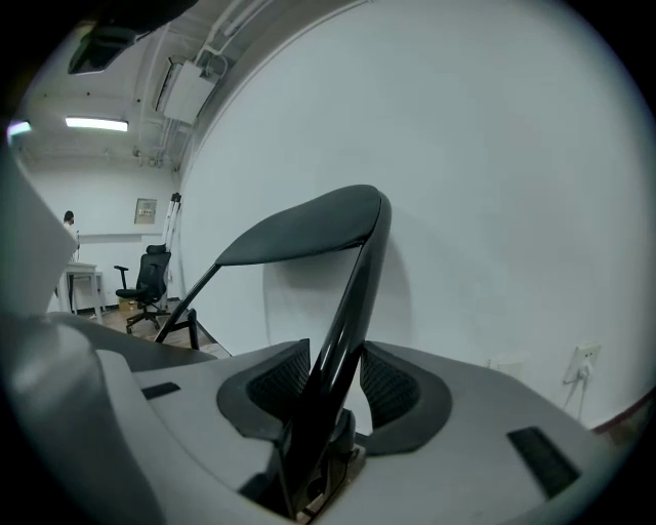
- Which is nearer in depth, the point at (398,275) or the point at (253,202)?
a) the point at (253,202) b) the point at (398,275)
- b
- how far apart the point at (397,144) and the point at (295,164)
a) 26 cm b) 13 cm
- a
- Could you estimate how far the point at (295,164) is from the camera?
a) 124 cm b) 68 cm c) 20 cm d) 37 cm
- d
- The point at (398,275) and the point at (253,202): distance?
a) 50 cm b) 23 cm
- a
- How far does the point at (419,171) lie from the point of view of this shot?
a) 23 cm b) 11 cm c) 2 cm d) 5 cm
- a
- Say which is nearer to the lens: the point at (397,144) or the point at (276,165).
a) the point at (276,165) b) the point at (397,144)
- b
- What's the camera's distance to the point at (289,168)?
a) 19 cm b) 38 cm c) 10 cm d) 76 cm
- b
